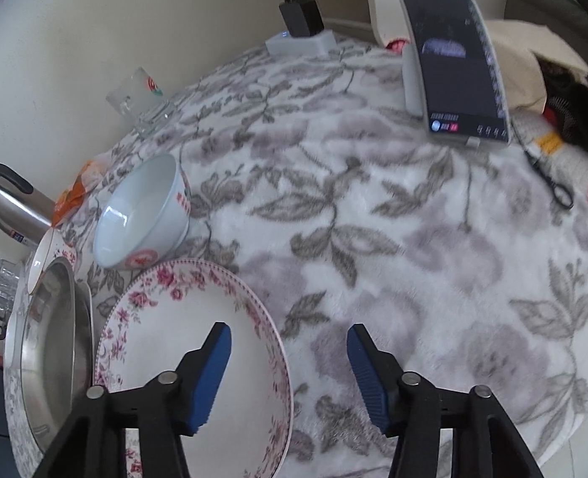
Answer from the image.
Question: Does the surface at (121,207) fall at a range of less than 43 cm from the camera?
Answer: Yes

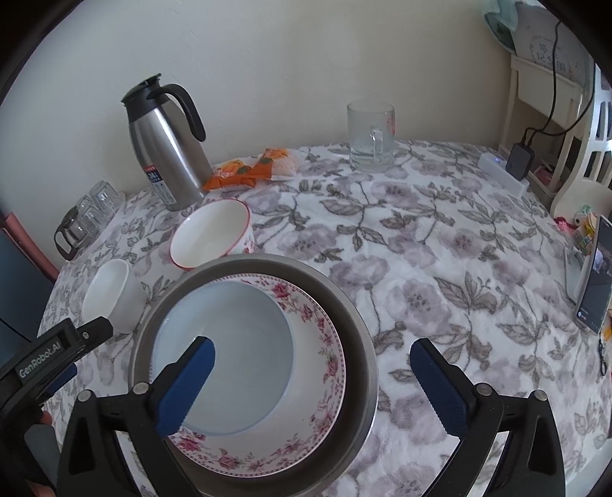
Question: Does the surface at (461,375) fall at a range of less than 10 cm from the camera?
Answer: Yes

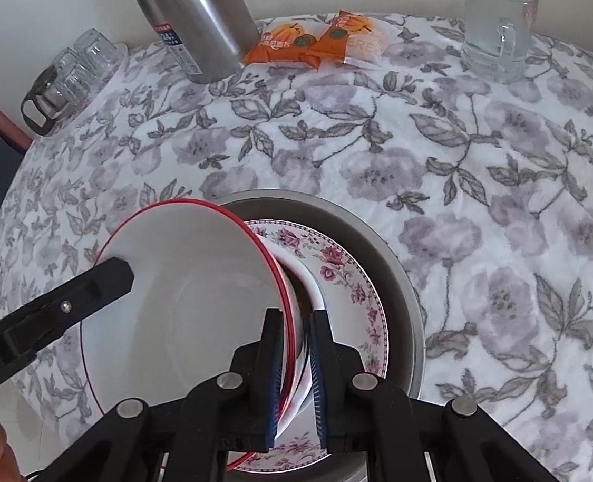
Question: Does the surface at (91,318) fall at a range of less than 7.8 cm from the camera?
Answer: No

